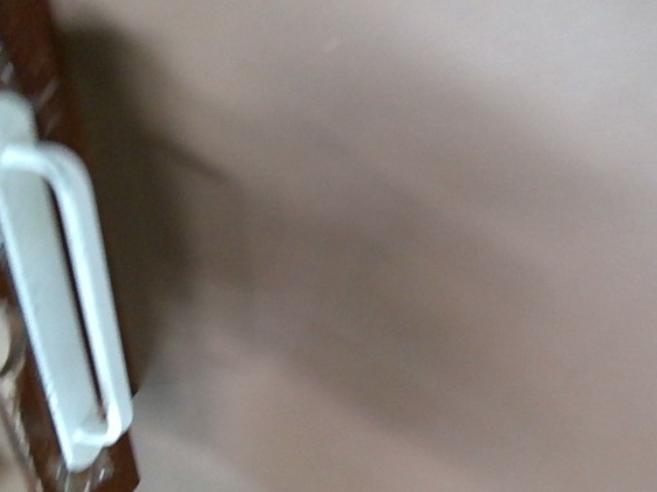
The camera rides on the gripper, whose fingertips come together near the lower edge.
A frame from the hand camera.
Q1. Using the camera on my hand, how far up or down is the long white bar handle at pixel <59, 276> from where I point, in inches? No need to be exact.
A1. Shift 2 in up to line up.

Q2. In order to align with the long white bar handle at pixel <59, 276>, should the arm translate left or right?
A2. I'd say left.

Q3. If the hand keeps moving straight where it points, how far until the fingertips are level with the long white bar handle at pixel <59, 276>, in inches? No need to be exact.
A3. 6 in ahead.

